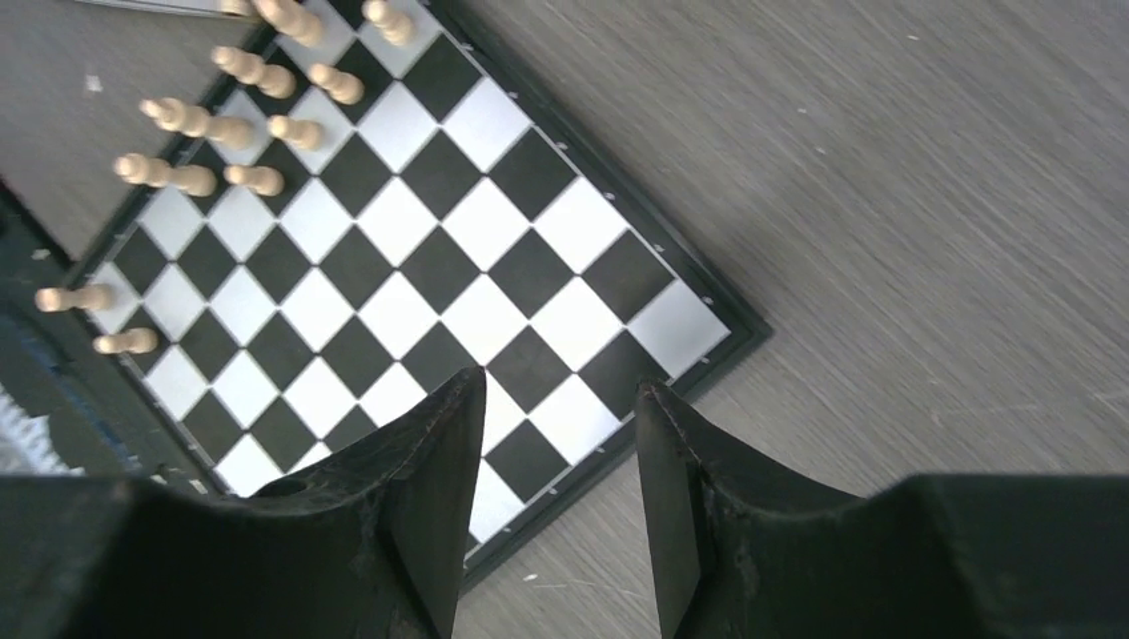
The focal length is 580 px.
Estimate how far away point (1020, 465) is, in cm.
27.5
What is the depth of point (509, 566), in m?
0.34
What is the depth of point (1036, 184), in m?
0.26
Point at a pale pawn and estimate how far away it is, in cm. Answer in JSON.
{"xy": [300, 132], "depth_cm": 30.7}
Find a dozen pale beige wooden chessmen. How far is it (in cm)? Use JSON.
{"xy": [92, 298], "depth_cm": 35.2}
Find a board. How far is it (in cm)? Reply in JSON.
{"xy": [457, 245], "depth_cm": 30.6}
